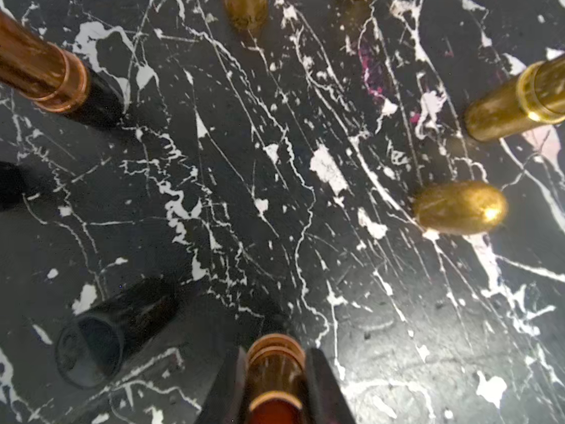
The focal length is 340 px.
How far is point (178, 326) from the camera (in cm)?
13.7
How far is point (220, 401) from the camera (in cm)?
7.0
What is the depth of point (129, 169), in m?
0.14
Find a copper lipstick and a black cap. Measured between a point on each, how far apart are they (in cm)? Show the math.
Copper lipstick: pixel (273, 410), depth ≈ 7.8 cm
Black cap: pixel (114, 332), depth ≈ 10.2 cm
Offset across the image ≈ 4.8 cm
Depth offset = 10.2 - 7.8 = 2.4 cm
Distance = sqrt(offset across the image^2 + depth offset^2) = sqrt(4.8^2 + 2.4^2) = 5.4 cm
